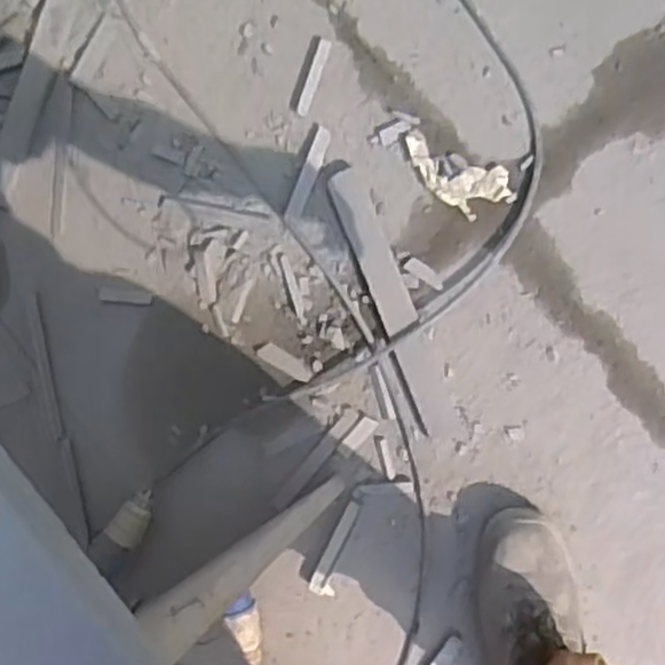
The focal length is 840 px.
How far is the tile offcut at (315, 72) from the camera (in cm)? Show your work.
Edges: (326, 39), (299, 116)
Real size ≈ 10.1 cm
Apparent size = √((326 - 299)² + (116 - 39)²) = 82 px
Distance = focal length · real size / apparent size = 840 · 10.1 / 82 = 103.5 cm
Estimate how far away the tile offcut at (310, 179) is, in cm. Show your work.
Edges: (325, 128), (290, 221)
Real size ≈ 12.5 cm
Apparent size = √((325 - 290)² + (221 - 128)²) = 99 px
Distance = focal length · real size / apparent size = 840 · 12.5 / 99 = 106.1 cm
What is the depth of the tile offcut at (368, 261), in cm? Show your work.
Edges: (340, 171), (402, 329)
Real size ≈ 21.1 cm
Apparent size = √((402 - 340)² + (329 - 171)²) = 170 px
Distance = focal length · real size / apparent size = 840 · 21.1 / 170 = 104.3 cm
